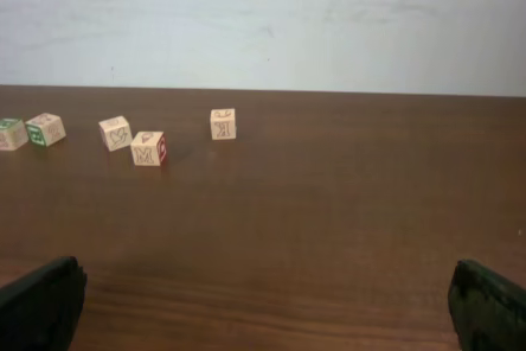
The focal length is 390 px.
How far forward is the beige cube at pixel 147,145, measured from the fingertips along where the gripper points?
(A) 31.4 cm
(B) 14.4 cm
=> A
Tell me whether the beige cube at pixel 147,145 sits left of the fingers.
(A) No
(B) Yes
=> B
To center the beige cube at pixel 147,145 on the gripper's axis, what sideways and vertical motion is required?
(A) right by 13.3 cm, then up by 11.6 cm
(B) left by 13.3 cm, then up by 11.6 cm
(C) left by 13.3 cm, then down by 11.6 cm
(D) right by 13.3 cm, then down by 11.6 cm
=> C
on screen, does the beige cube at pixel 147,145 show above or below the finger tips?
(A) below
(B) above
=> B
